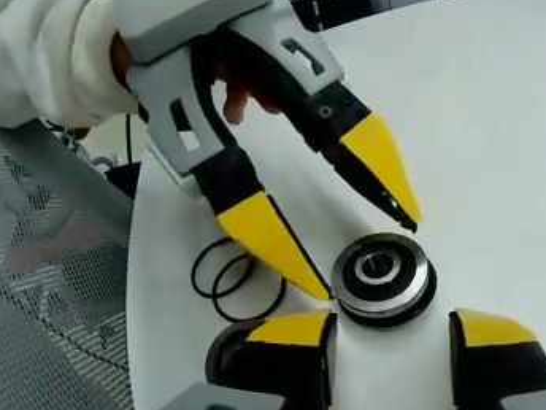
Range to pixel (245, 204), in centimetres?
=> 12.6 cm.
In this picture, how far from the camera is pixel (448, 202), in centimetres?
=> 16.5 cm.
Give me the direct distance from pixel (502, 75) to pixel (361, 77). Measure in centimetres.
=> 15.1 cm.
Estimate the depth separation of pixel (440, 81) relative to pixel (165, 156). Measure in centimetres.
=> 13.5 cm.
In the actual world, pixel (245, 204) is how far from pixel (259, 170), in centimetres?
=> 13.9 cm.
Can you estimate how far pixel (448, 202) is from pixel (165, 156), in centimetres?
=> 14.4 cm.
Pixel (502, 75) is how far from the camera, in centimetres?
=> 24.0 cm.
